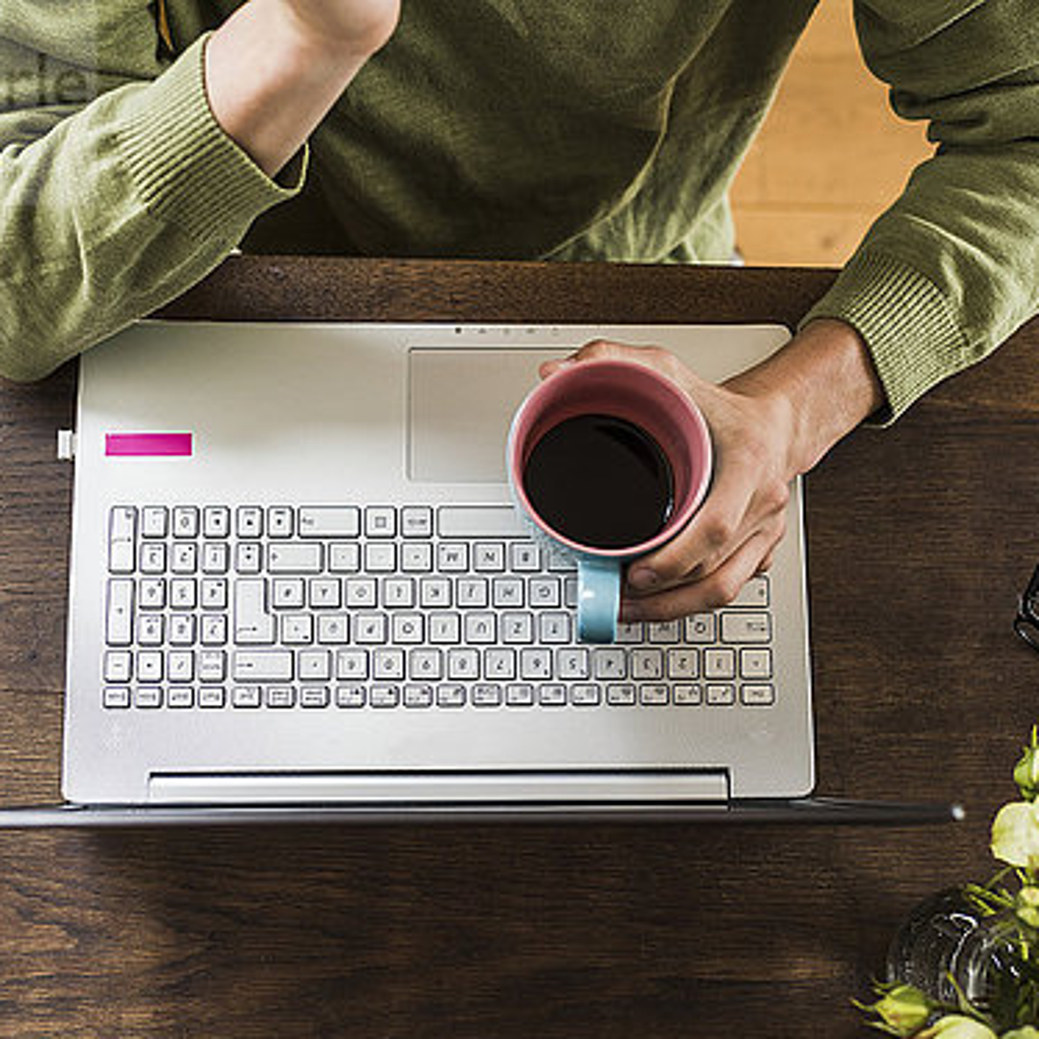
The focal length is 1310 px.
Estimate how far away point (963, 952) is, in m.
0.743
